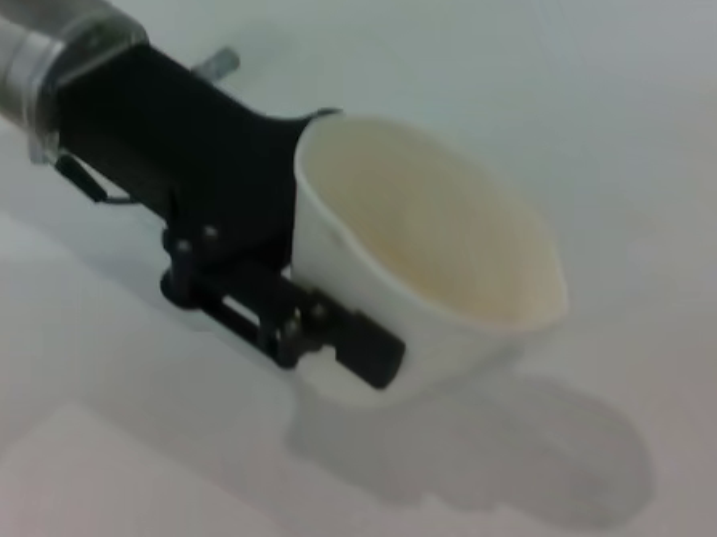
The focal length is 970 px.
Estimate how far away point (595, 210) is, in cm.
47.1
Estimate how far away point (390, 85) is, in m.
0.578
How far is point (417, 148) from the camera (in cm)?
33.4
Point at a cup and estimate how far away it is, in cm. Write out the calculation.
Position in the image: (430, 249)
Edges: (294, 262), (560, 262)
Size in the image = 560 − 294 = 266 px
True size ≈ 8.6 cm
Distance from the camera = focal length × true size / size in the image = 970 × 8.6 / 266 = 31.4 cm
